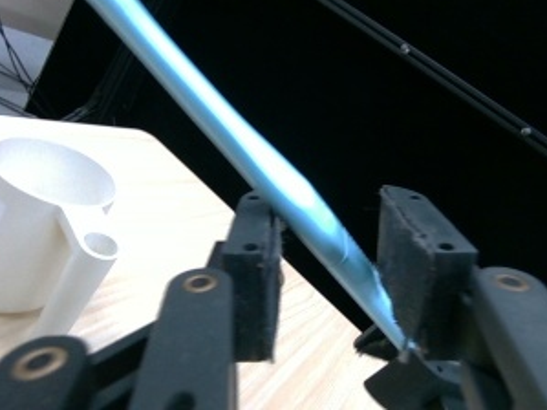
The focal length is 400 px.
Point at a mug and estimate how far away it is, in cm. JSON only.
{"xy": [33, 249], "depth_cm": 23.2}
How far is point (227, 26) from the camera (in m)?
1.161
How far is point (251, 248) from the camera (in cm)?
7.6
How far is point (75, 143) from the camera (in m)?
0.475
